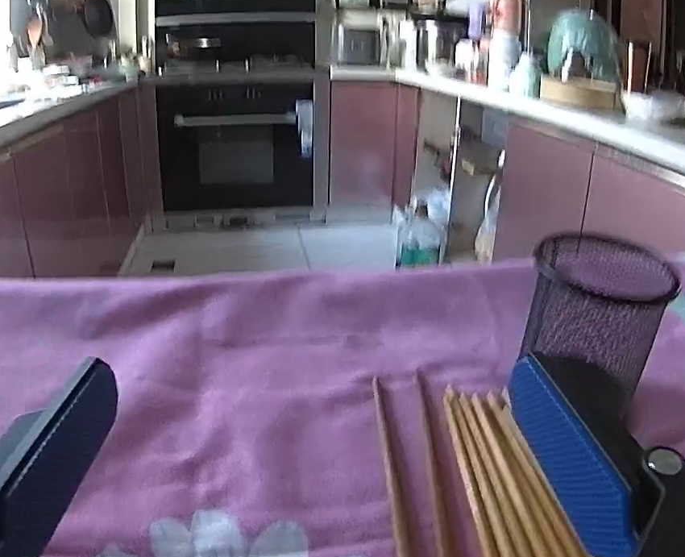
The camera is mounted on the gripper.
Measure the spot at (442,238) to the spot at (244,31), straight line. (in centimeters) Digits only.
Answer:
156
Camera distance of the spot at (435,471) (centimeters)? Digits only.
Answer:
25
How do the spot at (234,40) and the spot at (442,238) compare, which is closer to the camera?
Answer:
spot at (442,238)
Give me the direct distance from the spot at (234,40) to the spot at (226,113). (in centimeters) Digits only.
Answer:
54
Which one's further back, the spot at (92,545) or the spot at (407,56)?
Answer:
spot at (407,56)
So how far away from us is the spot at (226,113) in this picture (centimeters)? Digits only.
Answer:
221
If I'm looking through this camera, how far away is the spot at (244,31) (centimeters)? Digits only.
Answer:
241
